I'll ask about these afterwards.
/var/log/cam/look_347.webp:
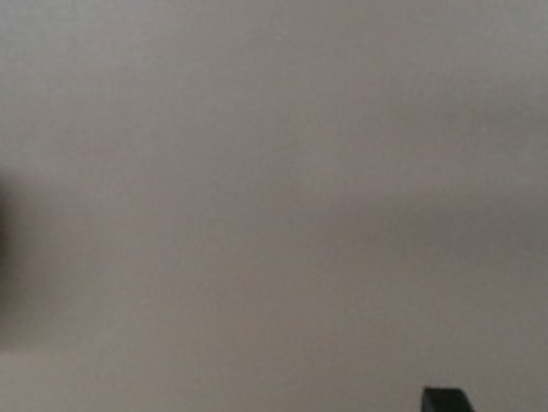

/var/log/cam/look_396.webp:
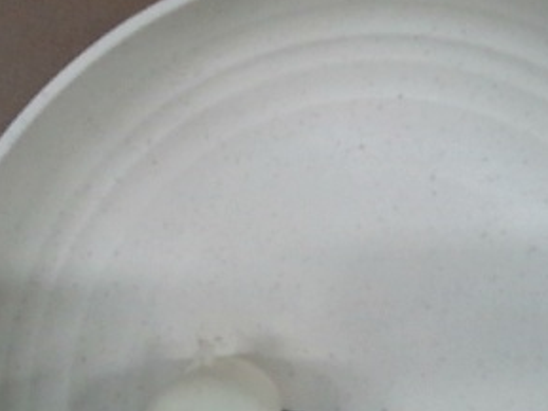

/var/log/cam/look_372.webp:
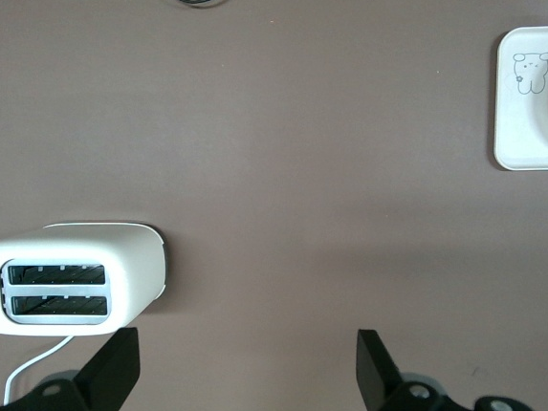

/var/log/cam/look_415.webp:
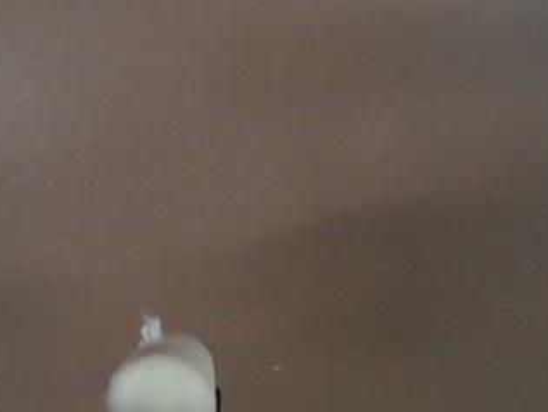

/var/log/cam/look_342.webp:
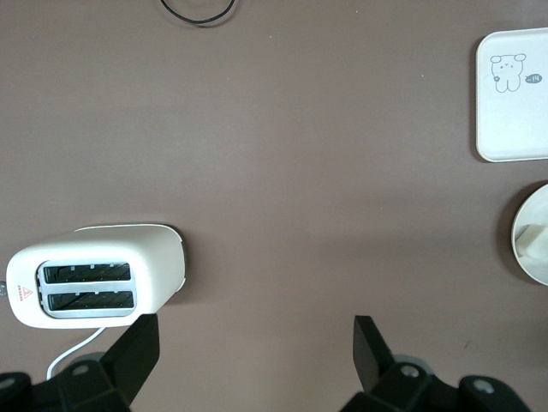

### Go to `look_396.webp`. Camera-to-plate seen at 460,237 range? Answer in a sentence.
The camera is separated from the plate seen at 460,237 by 162 mm.

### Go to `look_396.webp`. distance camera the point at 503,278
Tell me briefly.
The point at 503,278 is at a depth of 162 mm.

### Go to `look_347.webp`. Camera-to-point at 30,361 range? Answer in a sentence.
Along the camera's viewing axis, the point at 30,361 is 648 mm out.

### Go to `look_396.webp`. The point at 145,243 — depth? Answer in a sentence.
In camera coordinates, the point at 145,243 has a depth of 163 mm.

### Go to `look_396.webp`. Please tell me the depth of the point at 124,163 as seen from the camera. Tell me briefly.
The scene depth at the point at 124,163 is 159 mm.

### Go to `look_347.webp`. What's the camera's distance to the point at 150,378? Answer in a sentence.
The camera sees the point at 150,378 at a depth of 653 mm.

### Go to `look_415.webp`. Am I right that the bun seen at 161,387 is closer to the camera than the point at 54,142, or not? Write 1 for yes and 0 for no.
1

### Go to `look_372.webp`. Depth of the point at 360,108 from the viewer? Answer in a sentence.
The picture puts the point at 360,108 at a depth of 604 mm.

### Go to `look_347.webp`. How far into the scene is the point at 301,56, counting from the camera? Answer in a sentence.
The distance between the lens and the point at 301,56 is 606 mm.

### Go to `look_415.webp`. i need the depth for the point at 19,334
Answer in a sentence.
The range from the camera to the point at 19,334 is 278 mm.

